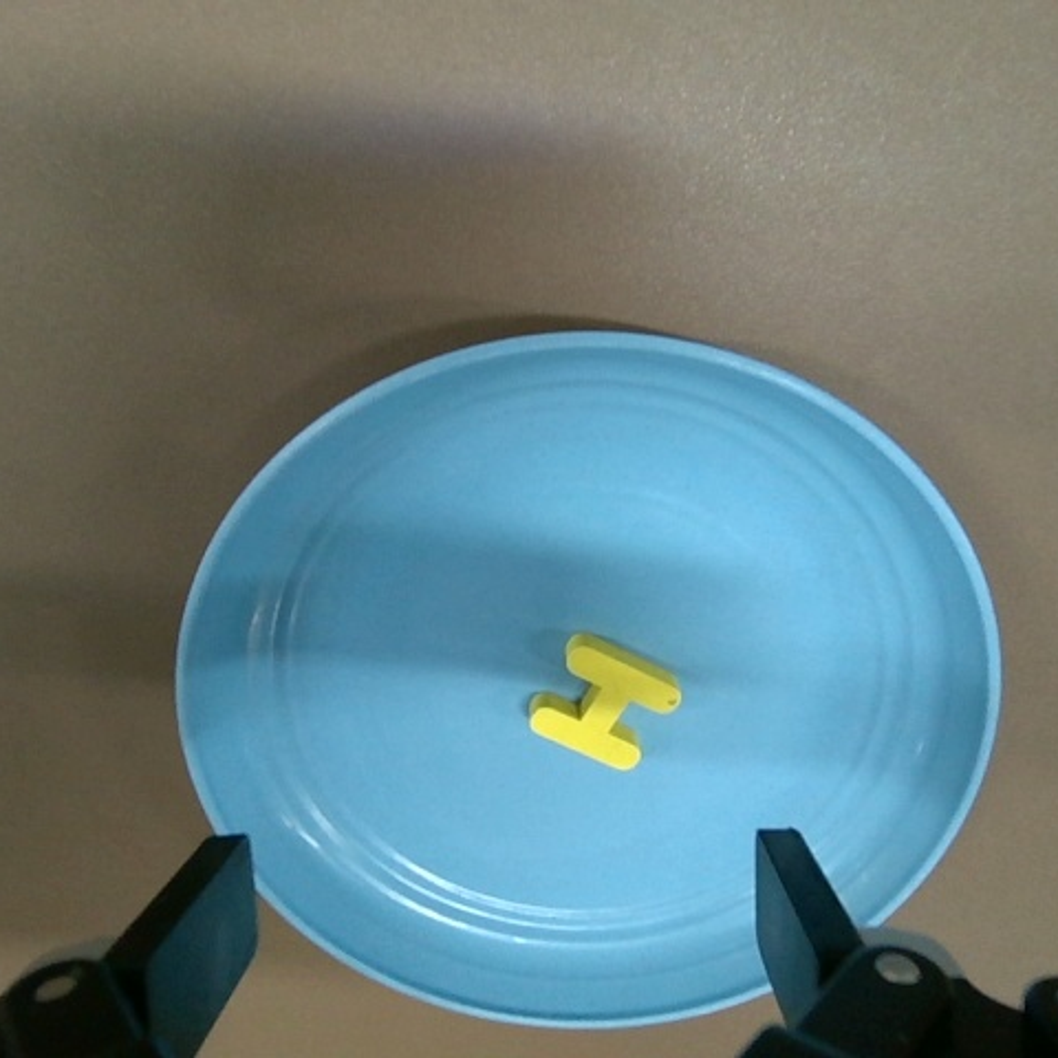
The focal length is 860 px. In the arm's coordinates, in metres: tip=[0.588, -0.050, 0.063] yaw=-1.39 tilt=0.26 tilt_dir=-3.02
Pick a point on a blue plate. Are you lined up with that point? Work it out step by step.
Blue plate: at (662, 497)
Going straight down, the gripper lands at: (521, 674)
Offset right in the picture ≈ 0.035 m
Offset up in the picture ≈ 0.048 m
Picture right, in the arm's axes = (cos(yaw), sin(yaw)) = (cos(-1.39), sin(-1.39)) = (0.180, -0.984)
Picture up, in the arm's axes = (-sin(yaw), cos(yaw)) = (0.984, 0.180)
Move = offset right × picture right + offset up × picture up = 0.035 × (0.180, -0.984) + 0.048 × (0.984, 0.180) = (0.054, -0.026) m
Goal = tip + move = (0.588, -0.050) + (0.054, -0.026) = (0.642, -0.076) m
Distance to move = √(0.054² + (-0.026)²) = 0.060 m
Lined up (within 0.02 m)? 0.060 ≥ 0.02, so no
